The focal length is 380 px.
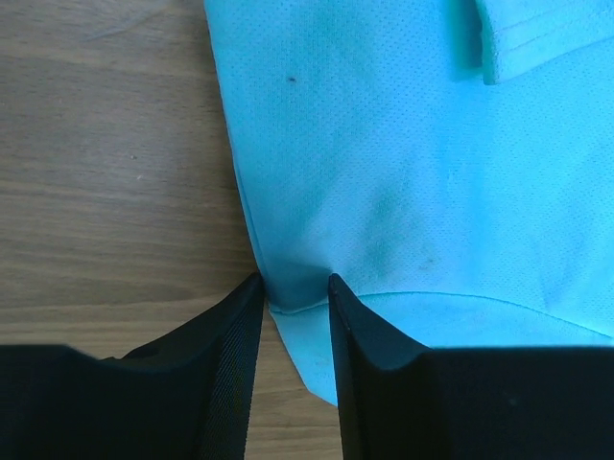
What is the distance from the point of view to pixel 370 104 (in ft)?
0.386

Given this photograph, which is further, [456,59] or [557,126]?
[557,126]

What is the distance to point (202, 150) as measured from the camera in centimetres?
12.5

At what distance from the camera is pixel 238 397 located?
9.5 centimetres

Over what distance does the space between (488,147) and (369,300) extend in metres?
0.074

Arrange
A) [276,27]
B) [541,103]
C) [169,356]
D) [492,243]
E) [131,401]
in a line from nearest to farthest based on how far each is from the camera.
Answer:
[131,401] → [169,356] → [276,27] → [541,103] → [492,243]

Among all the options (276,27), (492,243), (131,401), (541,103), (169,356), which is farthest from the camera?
(492,243)

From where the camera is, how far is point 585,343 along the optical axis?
185mm

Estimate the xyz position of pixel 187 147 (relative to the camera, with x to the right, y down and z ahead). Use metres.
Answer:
(-0.040, -0.029, 0.123)

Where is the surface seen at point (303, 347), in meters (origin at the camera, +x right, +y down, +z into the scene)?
(-0.003, 0.050, 0.168)

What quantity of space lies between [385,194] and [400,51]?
46mm

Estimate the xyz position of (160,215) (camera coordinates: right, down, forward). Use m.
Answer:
(-0.053, -0.007, 0.132)

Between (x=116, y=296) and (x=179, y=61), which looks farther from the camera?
(x=116, y=296)

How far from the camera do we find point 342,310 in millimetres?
103

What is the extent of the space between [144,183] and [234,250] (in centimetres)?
4.0

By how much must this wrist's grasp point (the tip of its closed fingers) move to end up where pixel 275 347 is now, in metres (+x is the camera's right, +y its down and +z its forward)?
(-0.009, 0.032, 0.021)

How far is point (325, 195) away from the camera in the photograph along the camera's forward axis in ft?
0.427

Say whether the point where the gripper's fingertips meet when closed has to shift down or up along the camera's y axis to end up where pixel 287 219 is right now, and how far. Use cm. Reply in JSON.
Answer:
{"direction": "up", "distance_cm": 2.4}

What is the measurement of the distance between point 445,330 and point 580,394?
0.476ft

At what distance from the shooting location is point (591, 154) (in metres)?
0.145

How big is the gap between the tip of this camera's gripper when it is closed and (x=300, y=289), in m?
0.004

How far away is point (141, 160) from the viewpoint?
123mm

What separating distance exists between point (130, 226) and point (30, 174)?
3.4 cm

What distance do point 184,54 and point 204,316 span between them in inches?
3.03

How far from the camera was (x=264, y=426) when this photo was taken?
0.194 m

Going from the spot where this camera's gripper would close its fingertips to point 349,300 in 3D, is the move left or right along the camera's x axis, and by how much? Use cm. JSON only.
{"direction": "right", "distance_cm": 1.8}
